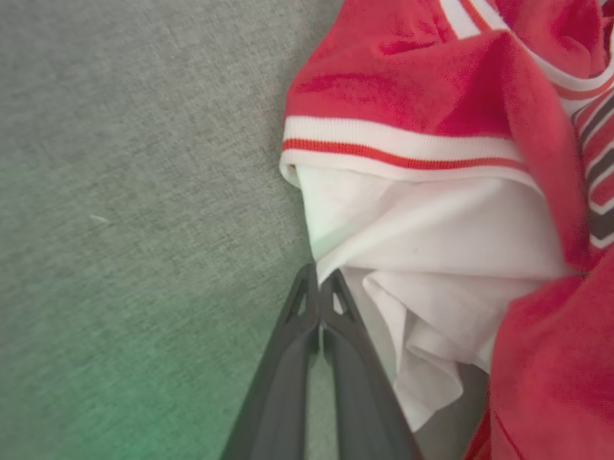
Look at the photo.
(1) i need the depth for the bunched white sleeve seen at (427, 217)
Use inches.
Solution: 4.3
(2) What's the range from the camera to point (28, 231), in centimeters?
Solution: 9.3
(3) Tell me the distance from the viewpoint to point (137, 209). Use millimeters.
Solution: 100
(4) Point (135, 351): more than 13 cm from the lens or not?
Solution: no
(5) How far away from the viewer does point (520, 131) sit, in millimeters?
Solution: 100
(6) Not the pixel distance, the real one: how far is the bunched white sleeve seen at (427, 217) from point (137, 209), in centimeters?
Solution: 9.5
